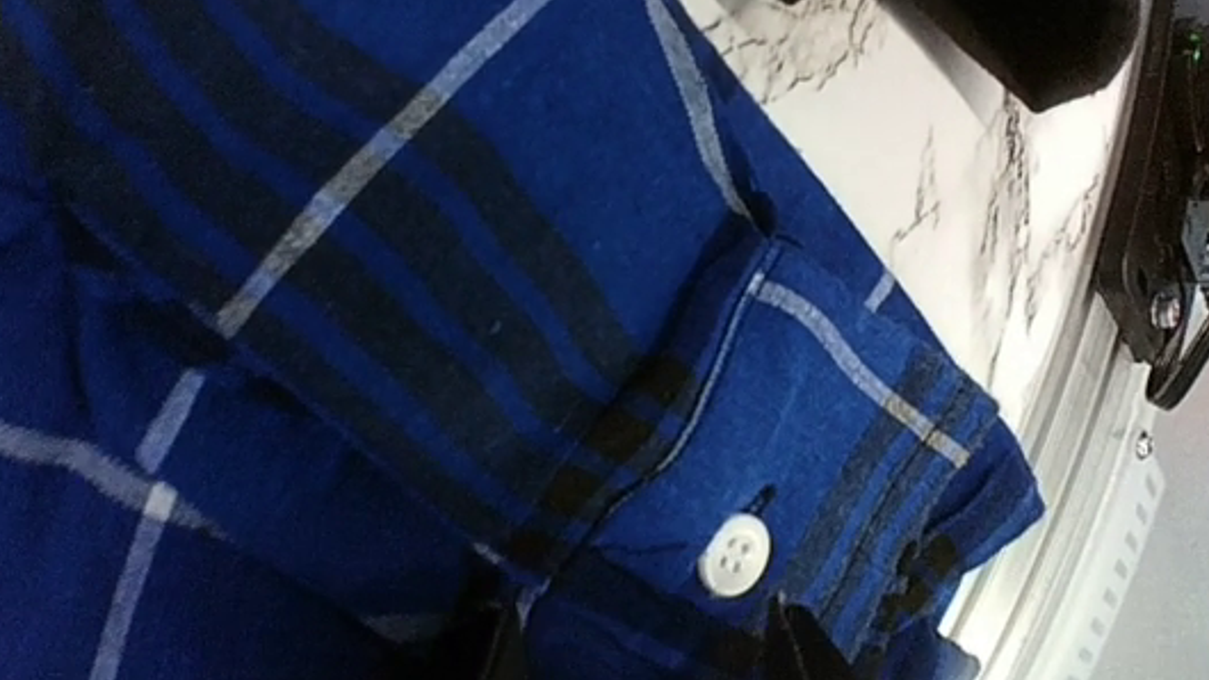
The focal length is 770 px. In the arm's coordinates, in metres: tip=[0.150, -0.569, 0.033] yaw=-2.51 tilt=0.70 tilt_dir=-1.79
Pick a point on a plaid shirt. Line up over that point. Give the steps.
Plaid shirt: at (352, 240)
Spot straight below the gripper: (637, 638)
Offset right in the picture ≈ -0.035 m
Offset up in the picture ≈ 0.054 m
Picture right, in the arm's axes = (cos(yaw), sin(yaw)) = (cos(-2.51), sin(-2.51)) = (-0.807, -0.590)
Picture up, in the arm's axes = (-sin(yaw), cos(yaw)) = (0.590, -0.807)
Move = offset right × picture right + offset up × picture up = -0.035 × (-0.807, -0.590) + 0.054 × (0.590, -0.807) = (0.060, -0.023) m
Target = tip + move = (0.150, -0.569) + (0.060, -0.023) = (0.210, -0.592) m
Distance to move = √(0.060² + (-0.023)²) = 0.064 m
Lined up already (within 0.02 m)? 0.064 ≥ 0.02, so no
